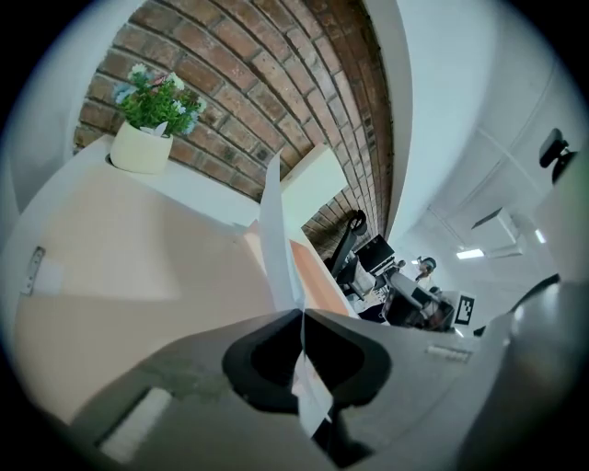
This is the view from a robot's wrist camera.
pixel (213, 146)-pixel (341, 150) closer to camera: pixel (213, 146)
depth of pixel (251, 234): 32 centimeters
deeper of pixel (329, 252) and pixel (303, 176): pixel (329, 252)
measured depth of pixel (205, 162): 32 centimeters
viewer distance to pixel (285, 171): 48 centimeters
